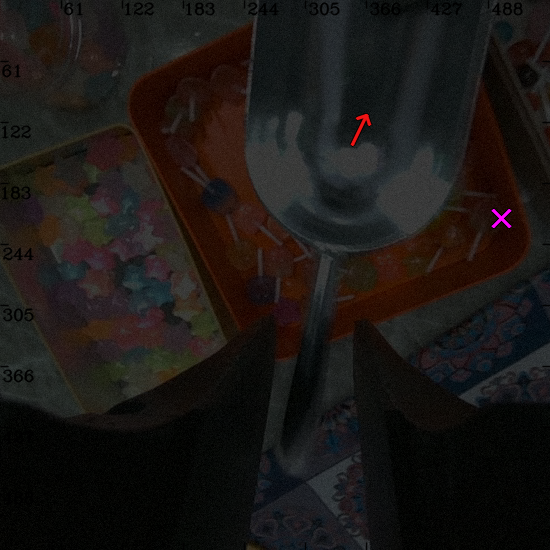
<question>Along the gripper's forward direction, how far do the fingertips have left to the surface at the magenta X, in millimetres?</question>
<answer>about 132 mm</answer>
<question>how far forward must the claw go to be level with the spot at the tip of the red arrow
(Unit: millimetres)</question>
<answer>about 34 mm</answer>
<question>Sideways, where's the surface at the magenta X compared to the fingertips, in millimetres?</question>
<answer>115 mm right</answer>
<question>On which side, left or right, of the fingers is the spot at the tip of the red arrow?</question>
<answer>right</answer>
